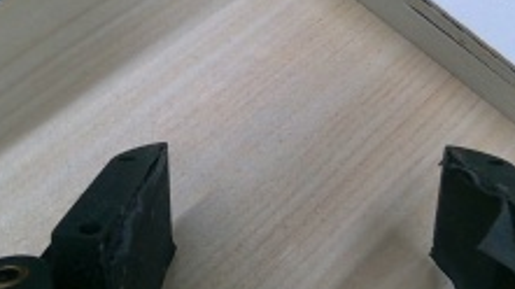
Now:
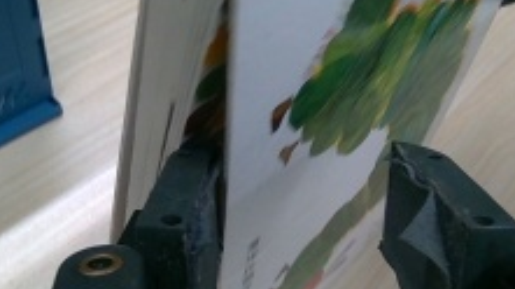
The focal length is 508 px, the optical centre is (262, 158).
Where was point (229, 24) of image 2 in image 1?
moved
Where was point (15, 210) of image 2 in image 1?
[79, 72]
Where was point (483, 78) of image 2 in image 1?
out of view
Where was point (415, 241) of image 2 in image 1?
on the gripper
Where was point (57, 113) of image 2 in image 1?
out of view
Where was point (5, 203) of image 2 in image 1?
[62, 61]
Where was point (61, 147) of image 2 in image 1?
out of view
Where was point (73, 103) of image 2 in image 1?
out of view
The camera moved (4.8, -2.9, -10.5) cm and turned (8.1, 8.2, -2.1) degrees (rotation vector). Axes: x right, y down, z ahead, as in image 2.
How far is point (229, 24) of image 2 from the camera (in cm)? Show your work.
Same point in image 1: it moved, so can't triangulate
Depth by eye ≈ 6.3 cm
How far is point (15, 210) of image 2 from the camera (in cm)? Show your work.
Same point in image 1: (79, 72)
Lens distortion: small
Without the rotation = (79, 72) rotated by (-8.1, -8.2, 2.1) degrees = (-2, 133)
Disparity in y = 133 - 210 = -77 px
Pixels from centre = 133 - 158 = -25 px
Depth = (focal length · move down - pixels from centre · move ahead) / disparity = (508 · (-2.9) - (-25) · (-10.5)) / (-77) = (-1473.2 - 262.5) / (-77) = -1735.7 / (-77) = 22.5 cm
